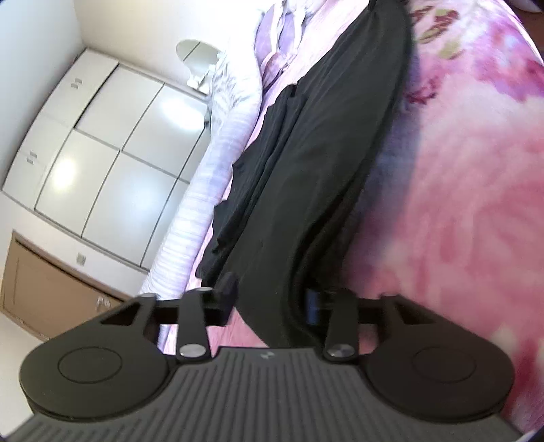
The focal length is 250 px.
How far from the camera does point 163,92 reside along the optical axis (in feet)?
6.888

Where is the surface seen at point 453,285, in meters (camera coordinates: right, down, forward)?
(0.065, 0.022, 0.072)

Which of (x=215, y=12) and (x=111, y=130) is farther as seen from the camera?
(x=111, y=130)

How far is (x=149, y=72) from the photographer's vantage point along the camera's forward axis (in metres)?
2.009

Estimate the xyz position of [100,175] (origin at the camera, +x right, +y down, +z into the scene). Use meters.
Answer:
(-1.499, -0.420, 1.826)

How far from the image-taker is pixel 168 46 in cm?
167.3

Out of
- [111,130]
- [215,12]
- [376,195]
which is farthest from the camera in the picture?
[111,130]

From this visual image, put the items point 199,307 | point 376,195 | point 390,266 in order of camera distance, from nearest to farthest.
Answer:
1. point 199,307
2. point 390,266
3. point 376,195

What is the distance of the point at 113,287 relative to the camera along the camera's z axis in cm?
176.8

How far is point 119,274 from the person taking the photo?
1.815 meters

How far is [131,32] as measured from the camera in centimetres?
150.4

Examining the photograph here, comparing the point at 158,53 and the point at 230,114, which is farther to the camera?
the point at 158,53

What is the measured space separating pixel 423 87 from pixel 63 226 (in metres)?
2.408

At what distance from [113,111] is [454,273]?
261.8cm

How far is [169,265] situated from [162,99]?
204.7 centimetres

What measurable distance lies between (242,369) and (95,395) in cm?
3.9

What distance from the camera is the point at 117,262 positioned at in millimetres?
1820

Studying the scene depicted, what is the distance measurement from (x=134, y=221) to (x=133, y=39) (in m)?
1.708

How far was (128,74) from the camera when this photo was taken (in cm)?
193.7

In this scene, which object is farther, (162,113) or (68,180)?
(162,113)

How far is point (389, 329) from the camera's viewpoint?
6.7 cm

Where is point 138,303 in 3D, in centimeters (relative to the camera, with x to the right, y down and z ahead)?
(-5.1, 3.1, 8.4)

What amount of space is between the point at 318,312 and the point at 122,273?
2183mm
